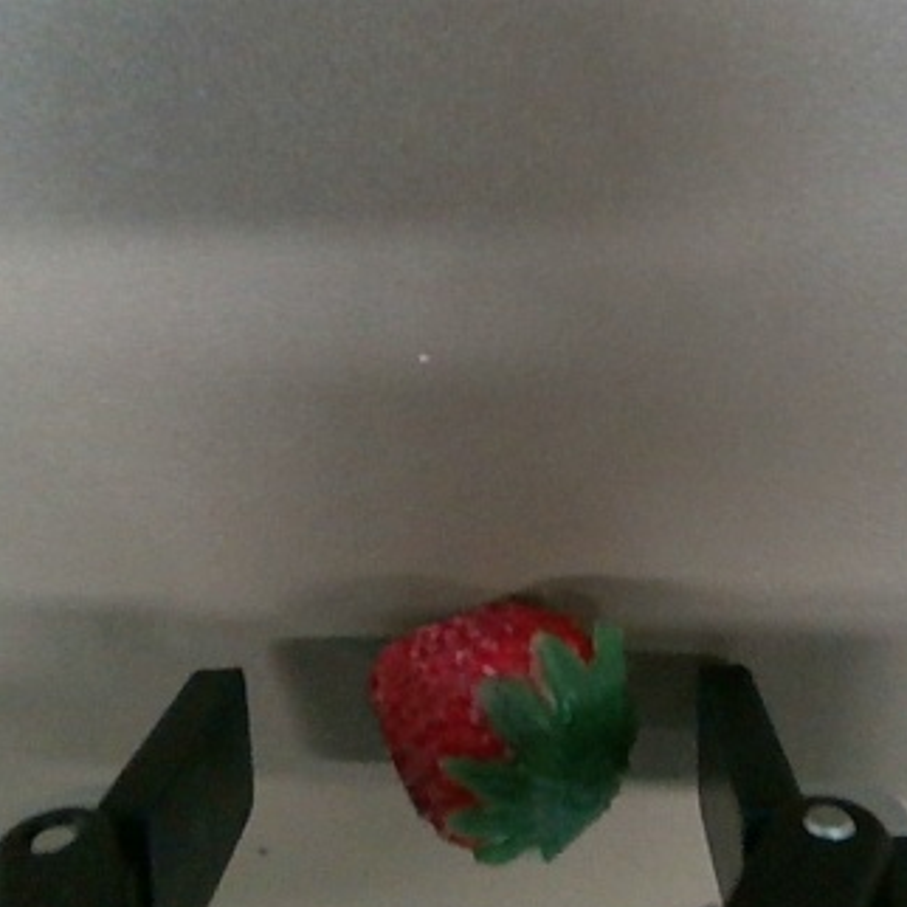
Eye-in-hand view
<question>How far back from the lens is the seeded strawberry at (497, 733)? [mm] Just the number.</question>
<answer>134</answer>
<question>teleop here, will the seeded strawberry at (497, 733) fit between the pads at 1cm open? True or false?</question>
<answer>false</answer>
